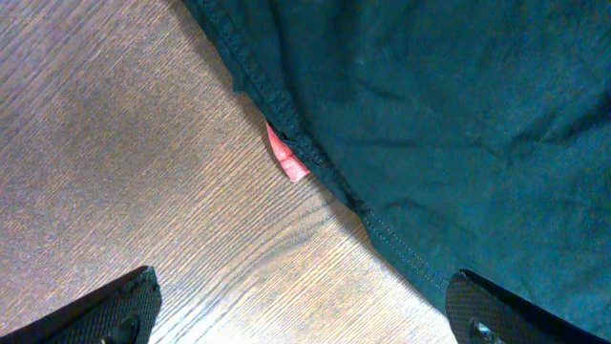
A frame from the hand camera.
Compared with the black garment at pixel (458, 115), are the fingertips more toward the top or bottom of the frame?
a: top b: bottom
b
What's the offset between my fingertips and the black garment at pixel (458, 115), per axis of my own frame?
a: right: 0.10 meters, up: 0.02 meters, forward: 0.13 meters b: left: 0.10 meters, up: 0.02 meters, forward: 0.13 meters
a
